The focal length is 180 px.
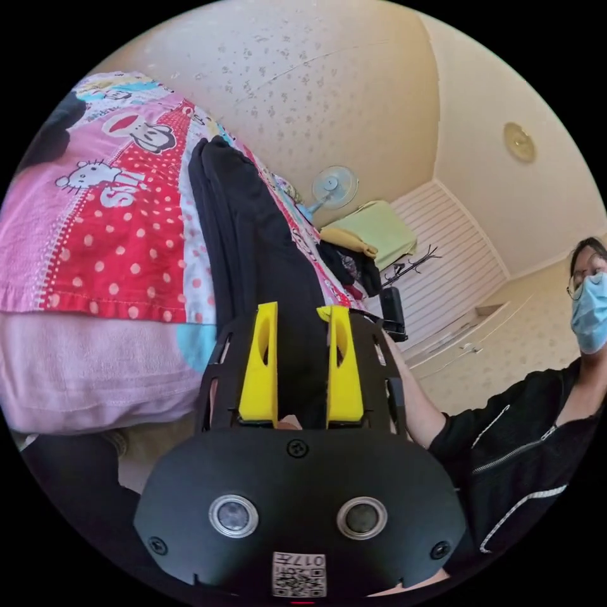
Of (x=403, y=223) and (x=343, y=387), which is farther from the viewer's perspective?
(x=403, y=223)

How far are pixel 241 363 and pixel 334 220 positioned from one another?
7.249 feet

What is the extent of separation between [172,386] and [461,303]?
245.6 cm

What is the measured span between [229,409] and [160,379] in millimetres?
71

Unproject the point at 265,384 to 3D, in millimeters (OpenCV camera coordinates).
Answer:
(-17, 32, 72)

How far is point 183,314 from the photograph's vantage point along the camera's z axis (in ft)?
0.381

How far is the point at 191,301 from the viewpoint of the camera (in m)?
0.125

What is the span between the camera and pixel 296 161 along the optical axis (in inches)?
44.05

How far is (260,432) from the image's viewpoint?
0.049m

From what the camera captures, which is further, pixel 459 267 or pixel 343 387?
pixel 459 267

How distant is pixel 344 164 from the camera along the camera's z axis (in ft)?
4.148

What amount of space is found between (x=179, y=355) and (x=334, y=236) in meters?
0.888

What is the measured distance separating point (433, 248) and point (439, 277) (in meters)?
0.363

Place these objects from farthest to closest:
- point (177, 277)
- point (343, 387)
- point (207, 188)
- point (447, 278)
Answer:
point (447, 278), point (207, 188), point (177, 277), point (343, 387)

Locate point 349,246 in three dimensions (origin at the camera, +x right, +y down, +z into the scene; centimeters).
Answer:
(21.8, -31.4, 83.4)

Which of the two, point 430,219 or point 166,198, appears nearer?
point 166,198

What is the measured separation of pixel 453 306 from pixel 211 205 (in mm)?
2377

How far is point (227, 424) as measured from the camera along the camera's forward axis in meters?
0.057

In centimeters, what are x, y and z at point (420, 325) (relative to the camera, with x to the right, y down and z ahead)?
(136.7, 17.7, 187.5)

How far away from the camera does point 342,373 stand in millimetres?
77

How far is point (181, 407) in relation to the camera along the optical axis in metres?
0.109

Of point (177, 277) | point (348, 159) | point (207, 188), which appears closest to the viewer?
point (177, 277)

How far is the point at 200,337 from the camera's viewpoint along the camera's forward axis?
4.92 inches
